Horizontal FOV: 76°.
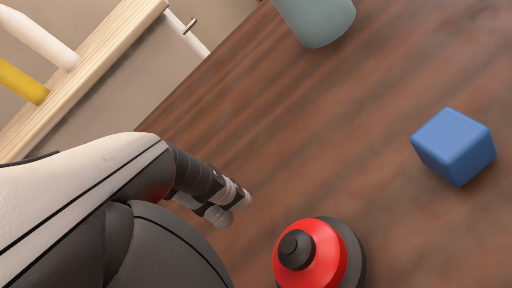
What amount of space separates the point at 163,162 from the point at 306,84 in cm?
28.6

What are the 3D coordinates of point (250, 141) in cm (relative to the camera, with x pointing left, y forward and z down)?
(0.6, 38.4, -0.3)

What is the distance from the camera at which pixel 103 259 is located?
0.234 ft

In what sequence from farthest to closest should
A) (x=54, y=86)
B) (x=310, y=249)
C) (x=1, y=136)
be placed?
(x=1, y=136) → (x=54, y=86) → (x=310, y=249)

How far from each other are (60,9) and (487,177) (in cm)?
207.5

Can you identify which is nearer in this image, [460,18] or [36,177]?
[36,177]

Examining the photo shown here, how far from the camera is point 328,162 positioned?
295 mm

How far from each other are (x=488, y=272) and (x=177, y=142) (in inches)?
15.94

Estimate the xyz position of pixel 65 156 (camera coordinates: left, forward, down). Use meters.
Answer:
(0.051, 0.088, 0.003)

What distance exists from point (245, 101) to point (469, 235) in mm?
302

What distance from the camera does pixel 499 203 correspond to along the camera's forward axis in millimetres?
197

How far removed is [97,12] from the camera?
1.810m

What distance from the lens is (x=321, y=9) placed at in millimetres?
364

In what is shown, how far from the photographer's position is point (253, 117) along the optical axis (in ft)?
1.336

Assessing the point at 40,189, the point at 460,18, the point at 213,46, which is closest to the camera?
the point at 40,189

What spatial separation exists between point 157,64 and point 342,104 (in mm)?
913

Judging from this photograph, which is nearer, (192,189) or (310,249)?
(192,189)

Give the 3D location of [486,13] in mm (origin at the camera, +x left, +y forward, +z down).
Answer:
(-195, 278, -111)

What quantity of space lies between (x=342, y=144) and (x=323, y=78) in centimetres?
10.0

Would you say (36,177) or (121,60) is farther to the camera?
(121,60)

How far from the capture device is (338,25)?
380 mm

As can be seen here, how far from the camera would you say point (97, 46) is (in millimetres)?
1171

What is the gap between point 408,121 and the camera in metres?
0.267
